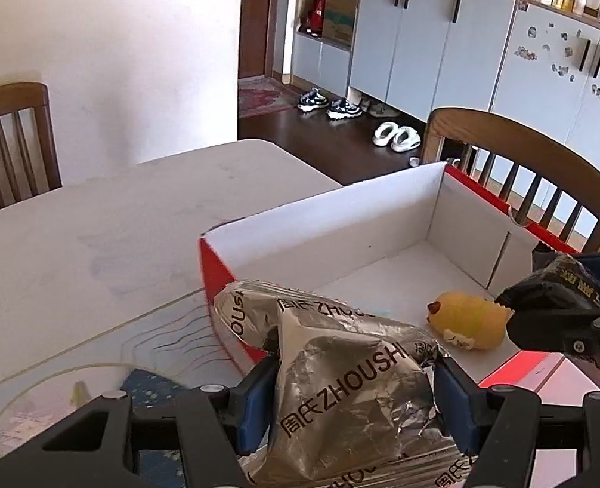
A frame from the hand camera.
Depth of the bench at pixel <34, 250> from the viewer? (Unit: cm) Digits only.
46.8
is pixel <115, 335> closer than 53 centimeters to the camera
Yes or no?
yes
Please report the distance between the lens and the yellow toy at pixel <466, 318>. (Unit: cm) Digits only.
36.8
What is the distance between the camera and the silver foil packet at pixel <344, 387>? (Unit: cm) Digits only.
12.3
From the camera's point of view, is pixel <448, 15> or pixel <46, 51> farther away?
pixel <448, 15>
Can you tell me whether pixel <193, 91> or pixel <439, 299> is closer to the camera?
pixel <439, 299>
What distance is pixel <474, 237> from the camera at? (Unit: cm) Digits only.
44.5
From this vantage point, how far off is pixel <324, 224>? (Unit: cm) Digits only.
40.4
